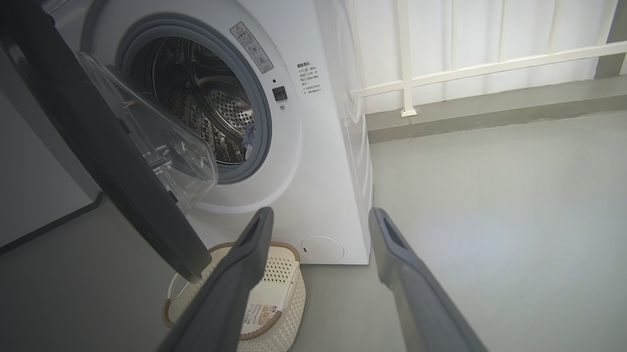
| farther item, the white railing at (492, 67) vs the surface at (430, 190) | white railing at (492, 67) |
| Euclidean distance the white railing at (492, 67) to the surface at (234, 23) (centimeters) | 112.1 |
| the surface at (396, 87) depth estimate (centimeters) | 108.6 |
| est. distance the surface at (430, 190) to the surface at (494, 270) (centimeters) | 32.0 |
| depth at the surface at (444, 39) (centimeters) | 99.2 |
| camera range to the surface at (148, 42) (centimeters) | 40.0 |
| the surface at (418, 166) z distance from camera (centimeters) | 91.6 |
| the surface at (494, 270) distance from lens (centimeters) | 50.1 |
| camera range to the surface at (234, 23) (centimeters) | 35.8 |
